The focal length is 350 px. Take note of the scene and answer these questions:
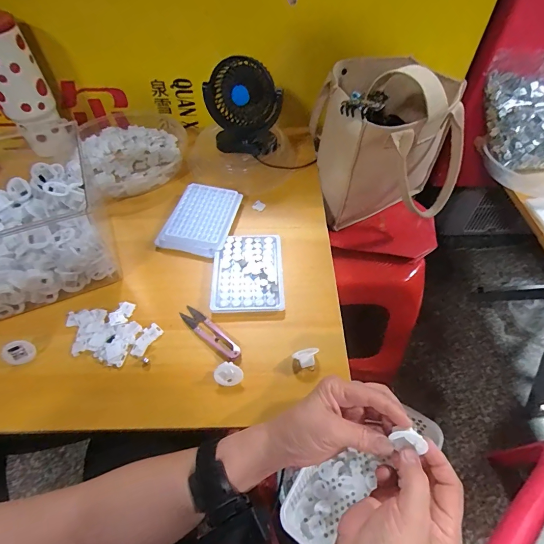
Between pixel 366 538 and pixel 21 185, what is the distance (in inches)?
22.88

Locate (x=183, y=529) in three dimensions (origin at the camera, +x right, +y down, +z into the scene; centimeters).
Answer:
(-8.4, 24.5, 32.8)

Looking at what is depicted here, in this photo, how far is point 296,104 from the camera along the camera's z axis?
2.196ft

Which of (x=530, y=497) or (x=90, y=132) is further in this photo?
(x=90, y=132)

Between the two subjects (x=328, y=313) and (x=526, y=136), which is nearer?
(x=328, y=313)

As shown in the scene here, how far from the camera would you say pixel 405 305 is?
0.646m

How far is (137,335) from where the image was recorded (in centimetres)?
43.6

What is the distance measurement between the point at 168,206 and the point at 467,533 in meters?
0.916

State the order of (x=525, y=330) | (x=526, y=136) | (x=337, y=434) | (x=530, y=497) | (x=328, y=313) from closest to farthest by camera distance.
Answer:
(x=337, y=434) < (x=328, y=313) < (x=530, y=497) < (x=526, y=136) < (x=525, y=330)

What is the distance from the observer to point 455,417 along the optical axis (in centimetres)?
88.1

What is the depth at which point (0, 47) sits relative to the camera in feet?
1.637

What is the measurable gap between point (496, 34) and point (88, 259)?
83.1 centimetres

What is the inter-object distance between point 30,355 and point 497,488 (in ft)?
3.174

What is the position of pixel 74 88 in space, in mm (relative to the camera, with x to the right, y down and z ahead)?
(-367, -339, 640)

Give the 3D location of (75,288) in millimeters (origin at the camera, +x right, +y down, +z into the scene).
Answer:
(-266, 22, 467)

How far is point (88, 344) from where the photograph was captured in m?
0.427

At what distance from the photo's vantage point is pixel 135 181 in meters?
0.596

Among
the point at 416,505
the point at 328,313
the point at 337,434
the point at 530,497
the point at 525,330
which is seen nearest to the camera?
the point at 416,505

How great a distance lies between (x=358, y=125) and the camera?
1.635ft

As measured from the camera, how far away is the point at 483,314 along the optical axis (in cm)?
107.0

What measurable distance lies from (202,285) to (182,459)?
21.5cm

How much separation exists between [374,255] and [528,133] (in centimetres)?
38.8
